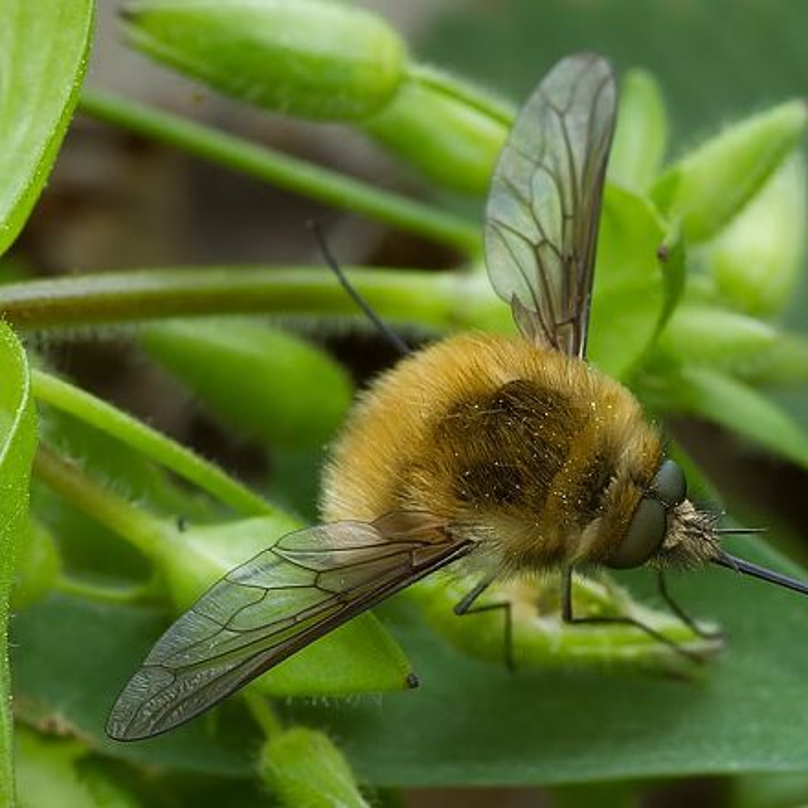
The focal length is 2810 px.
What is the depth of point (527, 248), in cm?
7.9
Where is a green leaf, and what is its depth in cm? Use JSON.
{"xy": [595, 718], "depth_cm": 7.8}
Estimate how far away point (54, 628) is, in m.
0.080
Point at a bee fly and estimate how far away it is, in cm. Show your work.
Position in the image: (471, 447)
Opposite edges: (129, 739), (614, 83)
Span in pixels = sqrt((614 - 129)^2 + (739 - 83)^2) = 816 px
True span: about 2.1 cm
Distance from the camera = focal length * true span / span in pixels = 2810 * 2.1 / 816 = 7.2 cm
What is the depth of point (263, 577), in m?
0.069
